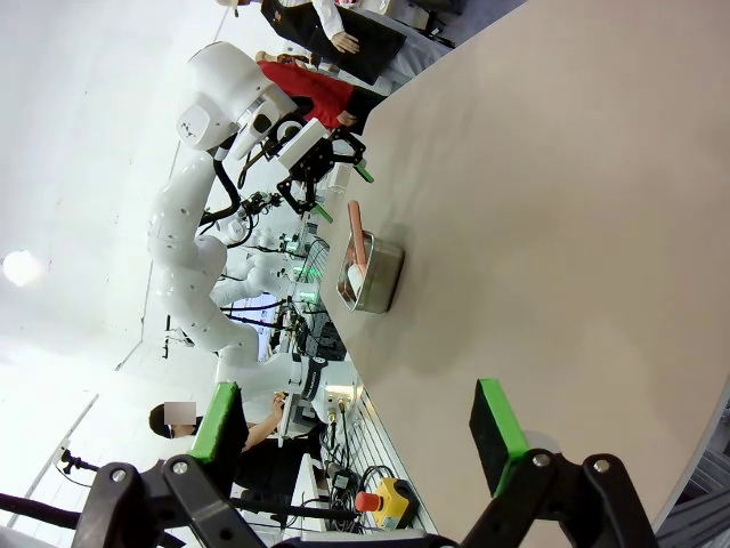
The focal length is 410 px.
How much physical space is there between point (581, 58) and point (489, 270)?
0.762 ft

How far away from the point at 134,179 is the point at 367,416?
4022 millimetres

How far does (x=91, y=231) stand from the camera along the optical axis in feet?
12.583

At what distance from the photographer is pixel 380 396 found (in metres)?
0.597

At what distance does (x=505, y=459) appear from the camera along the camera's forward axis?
9.7 centimetres

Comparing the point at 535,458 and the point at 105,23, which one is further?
the point at 105,23

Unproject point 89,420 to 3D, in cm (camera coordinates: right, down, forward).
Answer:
(-266.6, 133.1, 315.0)

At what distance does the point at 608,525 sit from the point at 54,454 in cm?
390.8

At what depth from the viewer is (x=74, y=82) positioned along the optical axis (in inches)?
131.28

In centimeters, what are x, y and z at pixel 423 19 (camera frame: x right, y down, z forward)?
(56.3, -265.8, 359.0)

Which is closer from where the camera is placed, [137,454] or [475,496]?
[475,496]

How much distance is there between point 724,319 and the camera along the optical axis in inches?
6.33

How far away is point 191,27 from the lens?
353.0 cm

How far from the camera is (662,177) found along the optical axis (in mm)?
219

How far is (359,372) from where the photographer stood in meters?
0.714

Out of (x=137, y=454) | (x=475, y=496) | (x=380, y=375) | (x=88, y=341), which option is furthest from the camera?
(x=88, y=341)

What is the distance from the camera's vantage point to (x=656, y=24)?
22.1cm

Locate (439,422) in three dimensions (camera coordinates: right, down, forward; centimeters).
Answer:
(7.7, 15.3, 42.3)

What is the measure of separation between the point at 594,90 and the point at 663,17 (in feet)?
0.315

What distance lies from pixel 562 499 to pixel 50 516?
533 millimetres

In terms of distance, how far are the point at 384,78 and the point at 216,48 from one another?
1.641 m

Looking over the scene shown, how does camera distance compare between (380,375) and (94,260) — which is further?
(94,260)

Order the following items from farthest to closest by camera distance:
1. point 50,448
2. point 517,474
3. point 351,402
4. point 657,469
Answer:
1. point 50,448
2. point 351,402
3. point 657,469
4. point 517,474
